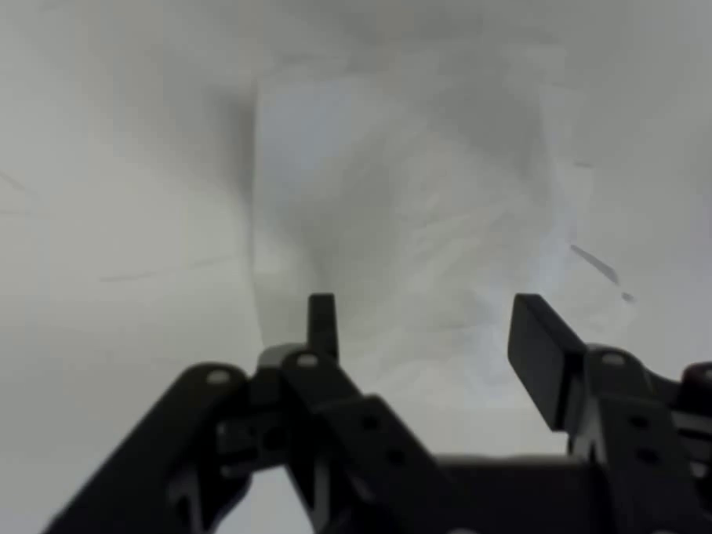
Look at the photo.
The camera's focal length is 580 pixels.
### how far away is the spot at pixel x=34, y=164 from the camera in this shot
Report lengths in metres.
0.151 m

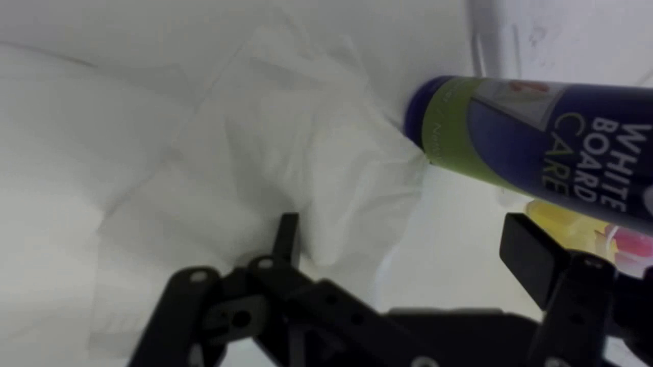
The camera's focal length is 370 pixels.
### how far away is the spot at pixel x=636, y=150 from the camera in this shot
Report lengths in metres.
0.120 m

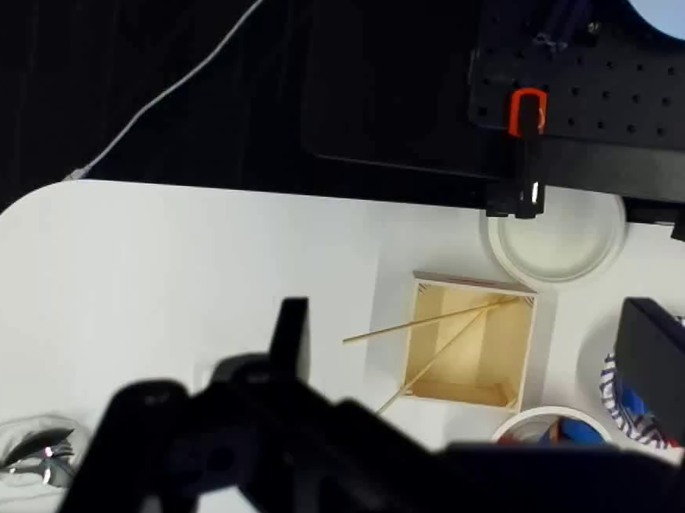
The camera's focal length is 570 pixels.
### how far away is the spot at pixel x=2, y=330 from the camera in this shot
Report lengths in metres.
0.682 m

